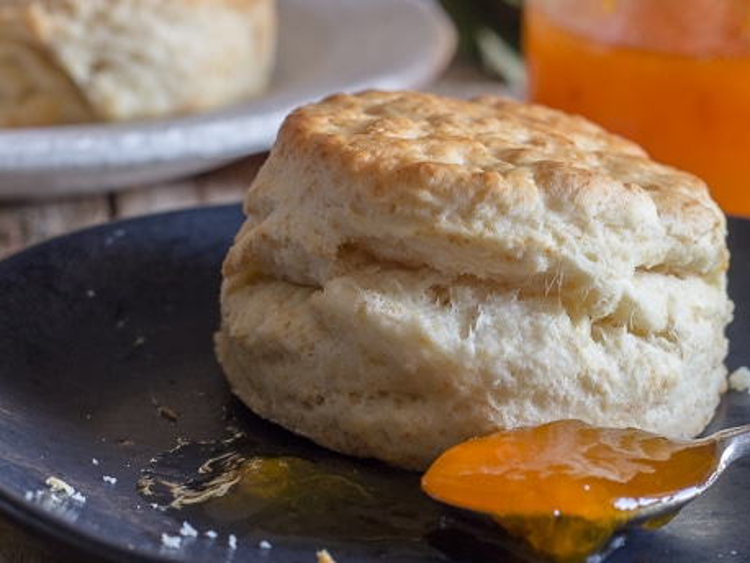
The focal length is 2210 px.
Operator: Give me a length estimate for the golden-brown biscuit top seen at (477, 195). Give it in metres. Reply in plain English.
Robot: It's 0.060 meters long.
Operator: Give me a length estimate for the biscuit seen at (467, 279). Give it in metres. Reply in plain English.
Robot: It's 0.064 meters long.
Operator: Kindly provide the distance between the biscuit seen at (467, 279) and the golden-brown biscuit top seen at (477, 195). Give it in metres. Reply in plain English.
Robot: Roughly 0.012 meters.
